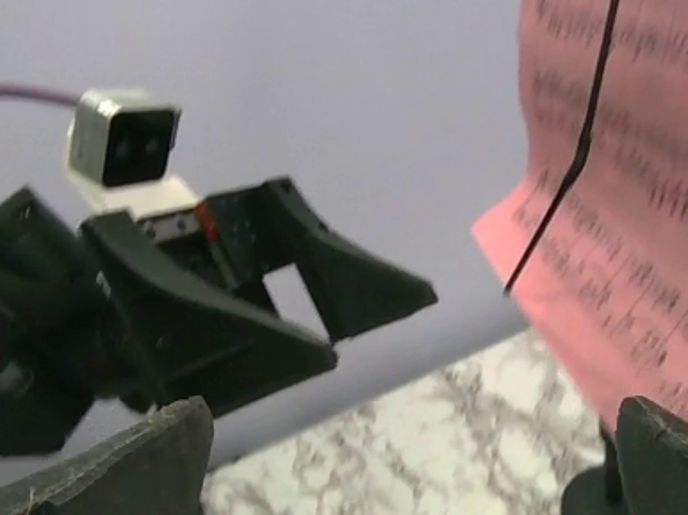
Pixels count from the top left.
Camera distance of the spot at 628,15 in centimeters? Leave out the unit. Answer: 23.3
Which of these is closer to the viewer: the spot at 145,31 or the spot at 597,132? Answer: spot at 597,132
Between the spot at 597,132 and the spot at 179,204, what's the distance in centimeters? Leave out the unit. Answer: 21.3
